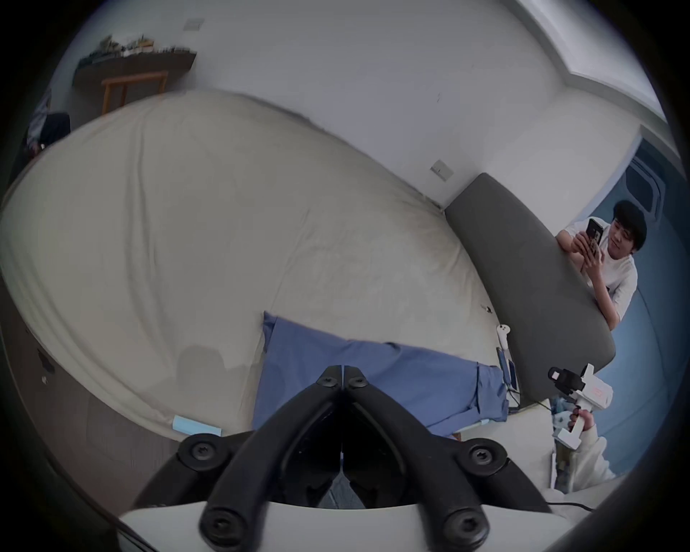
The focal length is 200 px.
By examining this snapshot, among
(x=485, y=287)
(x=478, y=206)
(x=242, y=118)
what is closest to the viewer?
(x=242, y=118)

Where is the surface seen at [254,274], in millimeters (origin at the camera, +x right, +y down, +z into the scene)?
(-135, -5, 285)

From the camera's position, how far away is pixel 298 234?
39.0 cm

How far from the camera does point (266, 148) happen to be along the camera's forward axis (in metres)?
0.544

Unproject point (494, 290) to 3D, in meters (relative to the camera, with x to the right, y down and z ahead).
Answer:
(0.807, 0.071, 0.913)

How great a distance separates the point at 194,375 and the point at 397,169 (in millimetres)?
1544

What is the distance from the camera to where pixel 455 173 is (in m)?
1.286

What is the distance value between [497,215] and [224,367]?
1443 mm

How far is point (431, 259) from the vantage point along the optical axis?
2.326ft

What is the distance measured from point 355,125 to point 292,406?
4.763 ft

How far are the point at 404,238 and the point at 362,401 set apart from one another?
65.7 centimetres

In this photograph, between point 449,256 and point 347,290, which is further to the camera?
point 449,256

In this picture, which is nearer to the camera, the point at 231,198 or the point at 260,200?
the point at 231,198

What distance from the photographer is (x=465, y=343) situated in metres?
0.509

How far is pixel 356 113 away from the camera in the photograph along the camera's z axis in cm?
102.6

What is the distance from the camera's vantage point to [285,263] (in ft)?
1.085

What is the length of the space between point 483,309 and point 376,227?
2.074ft

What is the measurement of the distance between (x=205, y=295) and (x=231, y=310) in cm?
4.1

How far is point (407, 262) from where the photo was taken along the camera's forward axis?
22.69 inches

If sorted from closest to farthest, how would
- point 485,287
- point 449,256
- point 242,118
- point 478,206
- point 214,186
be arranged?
point 214,186
point 242,118
point 449,256
point 485,287
point 478,206

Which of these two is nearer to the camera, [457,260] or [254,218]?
[254,218]

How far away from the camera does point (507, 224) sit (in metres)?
0.927

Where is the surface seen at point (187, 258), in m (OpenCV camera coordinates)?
(-0.223, -0.026, 0.233)
